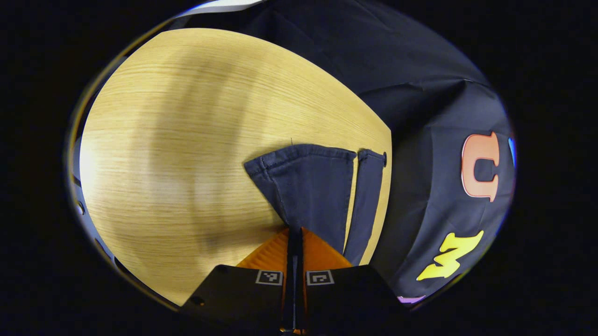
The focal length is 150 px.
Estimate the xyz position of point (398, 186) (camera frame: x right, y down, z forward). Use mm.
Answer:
(421, 72, 525)

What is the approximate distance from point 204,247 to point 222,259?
2.5 cm

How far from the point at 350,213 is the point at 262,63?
30.7 cm

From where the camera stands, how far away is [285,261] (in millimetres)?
86

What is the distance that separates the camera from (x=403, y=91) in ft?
1.470

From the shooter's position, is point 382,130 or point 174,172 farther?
point 382,130

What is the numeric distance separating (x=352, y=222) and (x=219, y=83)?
0.326 meters

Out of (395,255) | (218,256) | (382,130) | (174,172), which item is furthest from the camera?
(395,255)

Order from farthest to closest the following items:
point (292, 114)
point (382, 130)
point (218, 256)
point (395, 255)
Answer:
point (395, 255), point (382, 130), point (292, 114), point (218, 256)

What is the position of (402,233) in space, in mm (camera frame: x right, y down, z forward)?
(462, 310, 489)

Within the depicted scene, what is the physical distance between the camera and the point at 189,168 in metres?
0.095

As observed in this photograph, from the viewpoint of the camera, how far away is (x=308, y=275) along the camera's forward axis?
0.065 m

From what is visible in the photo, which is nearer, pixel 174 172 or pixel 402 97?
pixel 174 172

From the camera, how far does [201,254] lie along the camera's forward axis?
0.097 metres

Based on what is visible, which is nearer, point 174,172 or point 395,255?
point 174,172

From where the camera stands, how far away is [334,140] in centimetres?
22.0

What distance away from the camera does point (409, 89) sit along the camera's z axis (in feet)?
1.381

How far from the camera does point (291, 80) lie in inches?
6.07

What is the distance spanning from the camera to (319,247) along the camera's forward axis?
4.27 inches

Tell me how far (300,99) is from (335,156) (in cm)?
10.0

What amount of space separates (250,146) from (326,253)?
4.81 inches

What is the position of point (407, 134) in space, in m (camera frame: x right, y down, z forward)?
(0.460, -0.179, 0.490)

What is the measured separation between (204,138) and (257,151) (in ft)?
0.169
